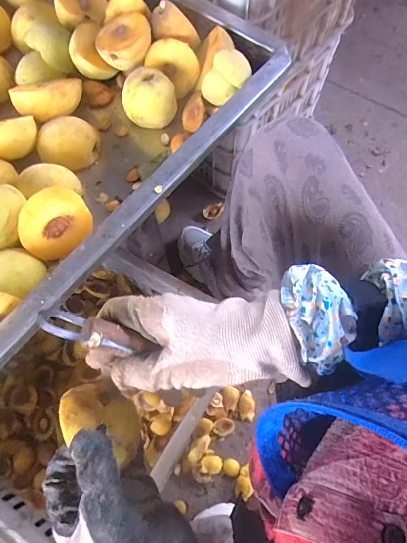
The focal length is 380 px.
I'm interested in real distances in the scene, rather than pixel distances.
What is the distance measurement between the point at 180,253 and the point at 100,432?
22.59 inches

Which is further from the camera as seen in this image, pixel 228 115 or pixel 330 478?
pixel 228 115

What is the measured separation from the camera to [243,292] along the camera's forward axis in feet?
2.19

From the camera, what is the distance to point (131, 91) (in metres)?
0.42

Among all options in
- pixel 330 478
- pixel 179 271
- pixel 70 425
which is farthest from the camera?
pixel 179 271

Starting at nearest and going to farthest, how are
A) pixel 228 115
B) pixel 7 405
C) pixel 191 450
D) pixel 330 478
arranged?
pixel 330 478, pixel 228 115, pixel 7 405, pixel 191 450

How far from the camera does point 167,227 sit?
86.6 centimetres

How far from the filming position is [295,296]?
0.27 m

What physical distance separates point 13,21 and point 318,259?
19.25 inches

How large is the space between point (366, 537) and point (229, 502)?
1.692 ft

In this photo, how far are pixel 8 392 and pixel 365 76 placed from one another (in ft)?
3.65

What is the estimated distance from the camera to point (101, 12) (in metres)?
0.48

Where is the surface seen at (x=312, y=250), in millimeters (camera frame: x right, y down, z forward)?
(105, -20, 365)

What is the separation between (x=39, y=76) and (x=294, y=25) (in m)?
0.38

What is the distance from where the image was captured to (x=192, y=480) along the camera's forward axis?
670mm

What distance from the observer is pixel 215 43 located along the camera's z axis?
436 millimetres

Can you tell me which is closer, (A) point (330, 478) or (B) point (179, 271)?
(A) point (330, 478)

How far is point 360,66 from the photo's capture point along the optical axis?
1037 mm

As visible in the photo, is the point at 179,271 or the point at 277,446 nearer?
the point at 277,446

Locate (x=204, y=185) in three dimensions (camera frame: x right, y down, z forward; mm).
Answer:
(2, -200, 886)

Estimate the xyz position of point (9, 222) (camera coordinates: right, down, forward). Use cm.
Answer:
(-18.6, -4.7, 36.4)

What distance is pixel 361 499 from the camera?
0.22m

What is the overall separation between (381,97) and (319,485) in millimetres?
1068
